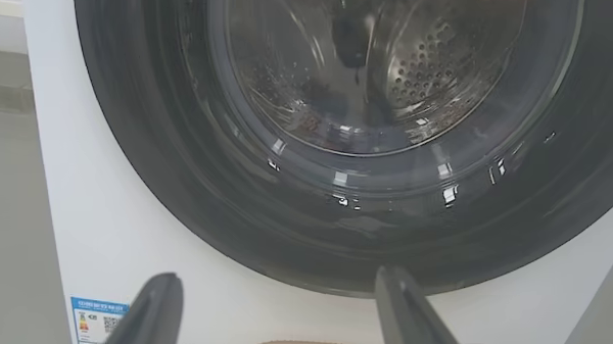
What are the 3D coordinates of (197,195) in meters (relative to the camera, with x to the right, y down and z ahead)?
(-0.096, 0.022, 0.433)

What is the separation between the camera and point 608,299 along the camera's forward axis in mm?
852

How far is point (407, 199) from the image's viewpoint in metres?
0.454

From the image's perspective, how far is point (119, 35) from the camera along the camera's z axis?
370 millimetres

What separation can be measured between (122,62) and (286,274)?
23.3cm

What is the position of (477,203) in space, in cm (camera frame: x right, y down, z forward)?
(15.0, 2.9, 44.0)

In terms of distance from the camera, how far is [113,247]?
496 millimetres

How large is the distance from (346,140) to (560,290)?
0.282m

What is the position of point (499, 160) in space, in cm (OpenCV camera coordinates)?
(16.8, -0.9, 43.9)

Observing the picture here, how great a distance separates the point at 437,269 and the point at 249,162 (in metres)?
0.194

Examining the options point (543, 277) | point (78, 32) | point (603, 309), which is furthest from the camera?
point (603, 309)

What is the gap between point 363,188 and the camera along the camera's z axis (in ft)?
1.546

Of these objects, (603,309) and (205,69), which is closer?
(205,69)

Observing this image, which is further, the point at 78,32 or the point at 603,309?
the point at 603,309

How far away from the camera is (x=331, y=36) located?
1.415ft

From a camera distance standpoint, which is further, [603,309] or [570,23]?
[603,309]

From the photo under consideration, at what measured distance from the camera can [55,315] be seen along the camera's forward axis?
0.652 metres

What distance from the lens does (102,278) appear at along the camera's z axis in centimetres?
51.5

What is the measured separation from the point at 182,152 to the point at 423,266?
235 mm

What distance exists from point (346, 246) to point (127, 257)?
0.747ft

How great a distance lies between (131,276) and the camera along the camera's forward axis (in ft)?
1.684

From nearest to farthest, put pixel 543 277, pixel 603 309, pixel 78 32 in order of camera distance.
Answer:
pixel 78 32
pixel 543 277
pixel 603 309

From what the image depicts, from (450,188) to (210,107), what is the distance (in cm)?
22.4
